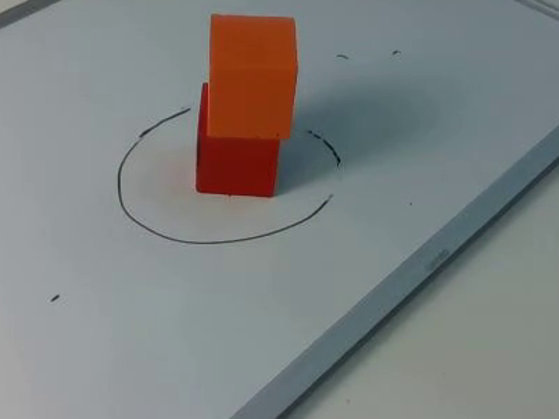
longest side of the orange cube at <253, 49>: 0.069 m
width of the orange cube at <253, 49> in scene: 0.048 m
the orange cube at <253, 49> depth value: 0.480 m
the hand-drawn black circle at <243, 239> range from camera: 0.521 m
